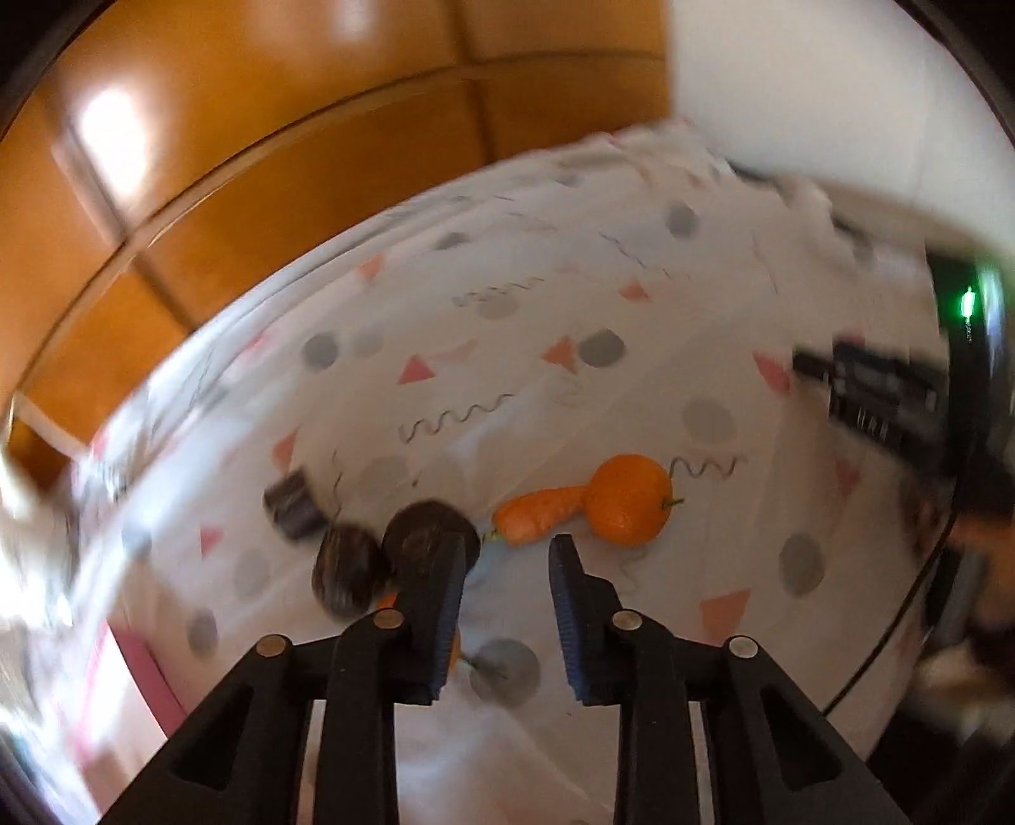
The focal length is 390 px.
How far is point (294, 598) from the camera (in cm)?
17.4
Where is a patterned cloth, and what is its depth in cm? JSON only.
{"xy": [547, 313], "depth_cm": 25.9}
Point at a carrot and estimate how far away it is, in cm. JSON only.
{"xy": [523, 520], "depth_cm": 16.6}
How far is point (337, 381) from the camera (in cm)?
25.5
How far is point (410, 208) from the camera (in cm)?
35.1
